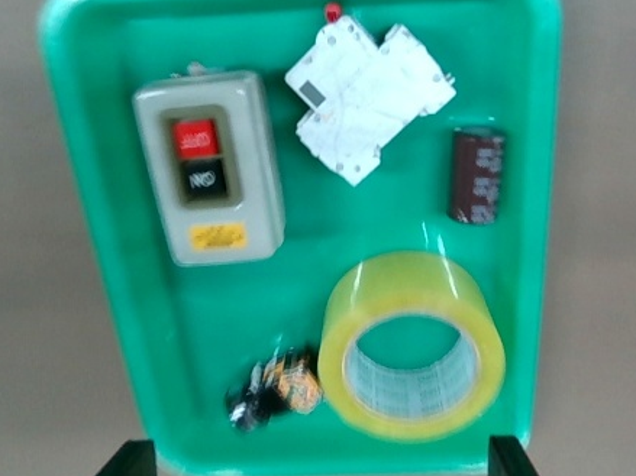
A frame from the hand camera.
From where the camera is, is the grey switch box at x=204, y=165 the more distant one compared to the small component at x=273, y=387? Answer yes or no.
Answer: no
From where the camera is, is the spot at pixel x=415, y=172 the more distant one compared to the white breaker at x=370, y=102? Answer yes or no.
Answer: yes
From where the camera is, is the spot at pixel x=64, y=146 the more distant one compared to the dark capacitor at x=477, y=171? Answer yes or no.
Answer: yes
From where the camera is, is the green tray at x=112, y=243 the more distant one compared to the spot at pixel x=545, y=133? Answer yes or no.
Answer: yes
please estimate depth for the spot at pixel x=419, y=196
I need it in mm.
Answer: 336 mm
